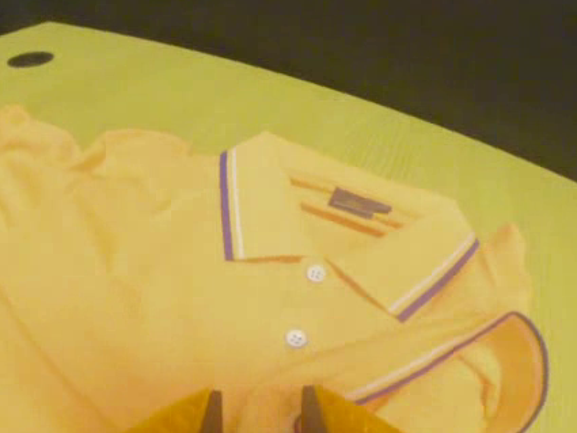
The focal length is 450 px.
(1) Quick one: depth of the surface at (253,359)? Give it in cm. Just the number.
Solution: 16.7
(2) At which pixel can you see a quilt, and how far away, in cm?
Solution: Not in frame
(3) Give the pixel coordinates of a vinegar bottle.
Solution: Vinegar bottle not found
